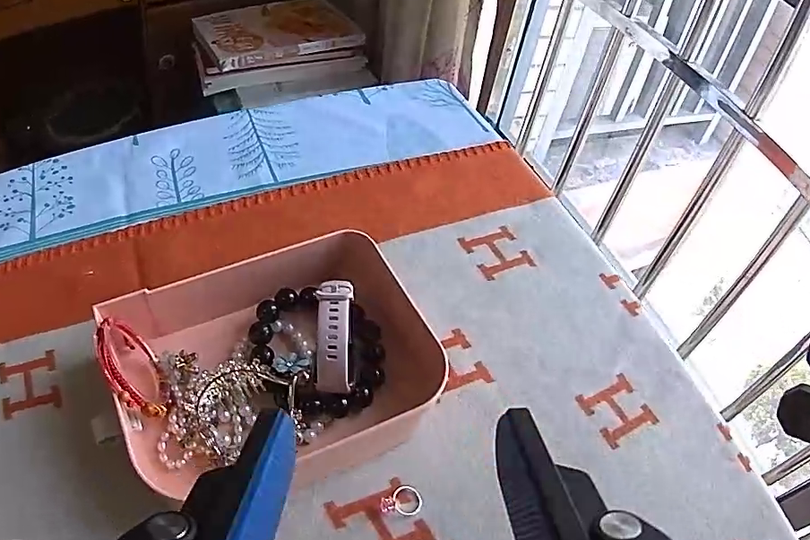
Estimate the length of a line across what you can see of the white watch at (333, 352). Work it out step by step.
Actual size ~ 6.1 cm
Edge pixels: (333, 393), (334, 280)
Size in pixels = sqrt((334 - 333)**2 + (393 - 280)**2) = 113 px
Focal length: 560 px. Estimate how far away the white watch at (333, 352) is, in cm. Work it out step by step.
Depth = focal length * actual size / size in pixels = 560 * 6.1 / 113 = 30.2 cm
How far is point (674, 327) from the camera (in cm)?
80.6
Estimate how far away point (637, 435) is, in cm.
33.2
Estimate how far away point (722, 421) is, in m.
0.345
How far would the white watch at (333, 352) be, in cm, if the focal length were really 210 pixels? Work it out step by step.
Depth = focal length * actual size / size in pixels = 210 * 6.1 / 113 = 11.3 cm
